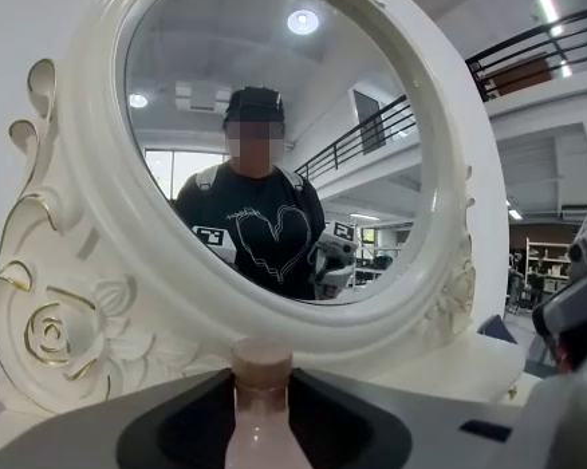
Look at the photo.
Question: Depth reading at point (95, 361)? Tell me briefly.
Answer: Depth: 3.2 inches.

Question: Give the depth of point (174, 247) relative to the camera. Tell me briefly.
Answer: Roughly 4.7 inches.

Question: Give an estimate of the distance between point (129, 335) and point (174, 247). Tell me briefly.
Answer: Approximately 2.9 inches.

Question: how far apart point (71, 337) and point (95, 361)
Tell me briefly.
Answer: Straight line: 1.0 inches.

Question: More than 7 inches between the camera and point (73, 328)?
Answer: No

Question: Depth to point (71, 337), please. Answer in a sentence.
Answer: The camera is 2.9 inches from point (71, 337).

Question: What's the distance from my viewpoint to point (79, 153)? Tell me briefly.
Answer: 3.6 inches, roughly.

